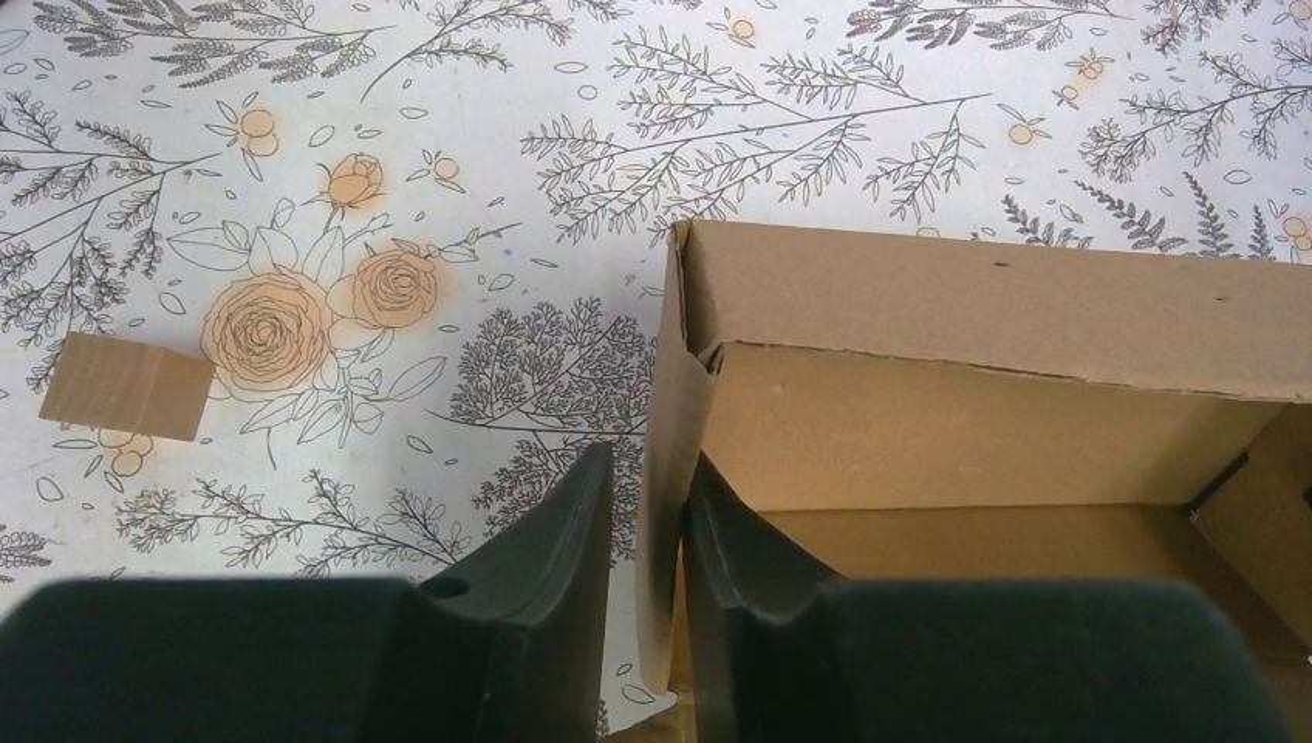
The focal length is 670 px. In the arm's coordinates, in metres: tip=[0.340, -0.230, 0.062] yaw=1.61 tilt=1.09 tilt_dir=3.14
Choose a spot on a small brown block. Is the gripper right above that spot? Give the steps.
Small brown block: pixel (129, 386)
Where the gripper would land: (649, 462)
Error right in the picture ≈ -0.136 m
Error up in the picture ≈ 0.021 m
Picture right, in the arm's axes = (cos(yaw), sin(yaw)) = (cos(1.61), sin(1.61)) = (-0.039, 0.999)
Picture up, in the arm's axes = (-sin(yaw), cos(yaw)) = (-0.999, -0.039)
Move = error right × picture right + error up × picture up = -0.136 × (-0.039, 0.999) + 0.021 × (-0.999, -0.039) = (-0.016, -0.137) m
Goal = tip + move = (0.340, -0.230) + (-0.016, -0.137) = (0.324, -0.367) m
Length of the move = √((-0.016)² + (-0.137)²) = 0.138 m
Lined up (within 0.02 m)? 0.138 ≥ 0.02, so no
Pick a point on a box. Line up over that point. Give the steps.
Box: pixel (986, 410)
Where the gripper would land: (649, 462)
Error right in the picture ≈ 0.089 m
Error up in the picture ≈ 0.016 m
Picture right, in the arm's axes = (cos(yaw), sin(yaw)) = (cos(1.61), sin(1.61)) = (-0.039, 0.999)
Picture up, in the arm's axes = (-sin(yaw), cos(yaw)) = (-0.999, -0.039)
Move = error right × picture right + error up × picture up = 0.089 × (-0.039, 0.999) + 0.016 × (-0.999, -0.039) = (-0.019, 0.088) m
Goal = tip + move = (0.340, -0.230) + (-0.019, 0.088) = (0.321, -0.142) m
Length of the move = √((-0.019)² + 0.088²) = 0.090 m
Already lined up (within 0.02 m)? 0.090 ≥ 0.02, so no
